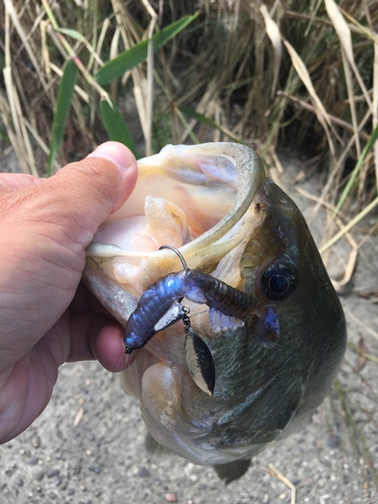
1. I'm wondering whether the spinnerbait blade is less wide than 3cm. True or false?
True.
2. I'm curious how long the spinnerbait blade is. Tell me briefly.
From one end to the other, the spinnerbait blade is roughly 3.1cm.
